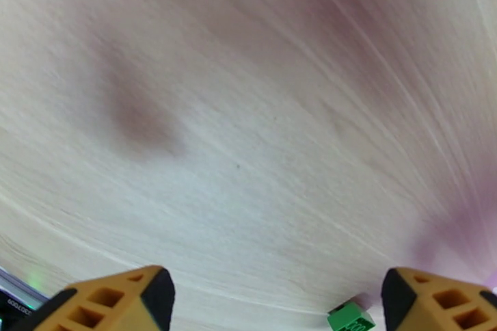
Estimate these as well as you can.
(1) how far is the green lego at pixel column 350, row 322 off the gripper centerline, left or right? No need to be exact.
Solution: 0.07 meters right, approximately.
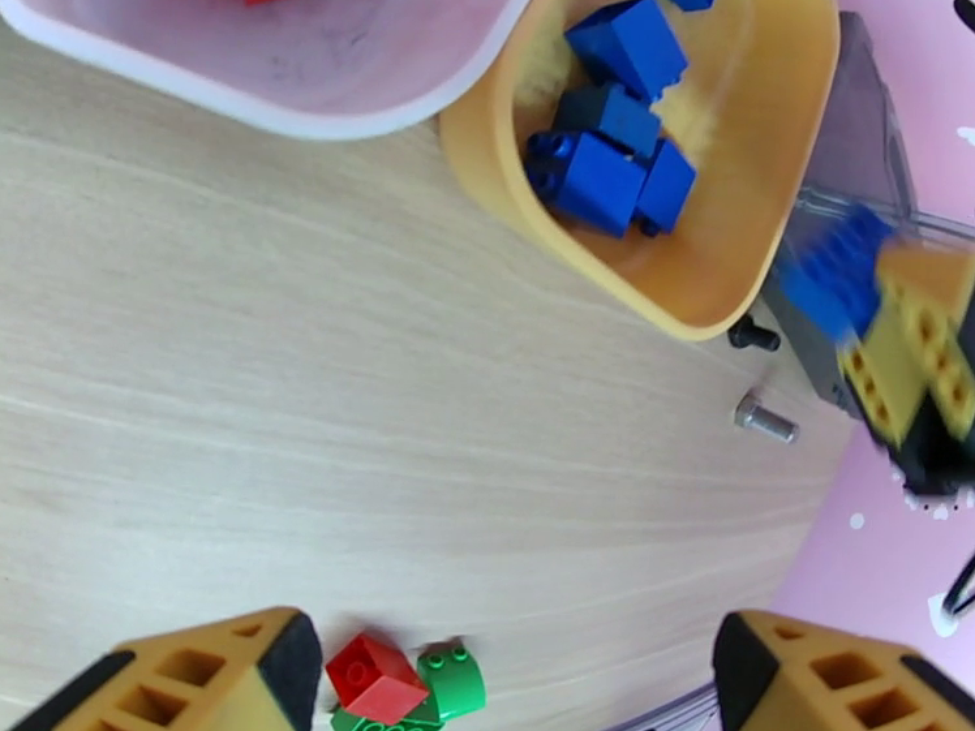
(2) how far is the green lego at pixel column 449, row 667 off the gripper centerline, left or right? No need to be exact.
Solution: 0.04 meters left, approximately.
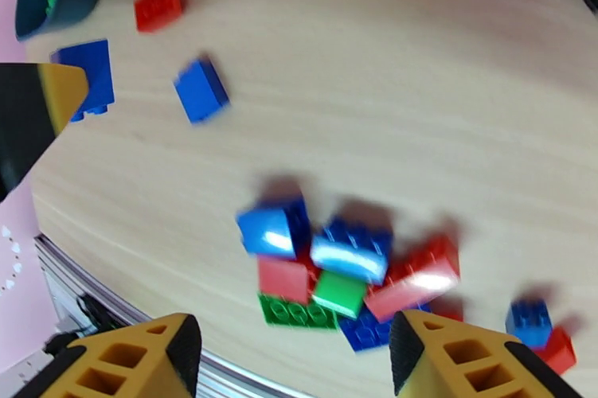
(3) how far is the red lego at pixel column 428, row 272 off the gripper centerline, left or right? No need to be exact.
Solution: 0.08 meters right, approximately.
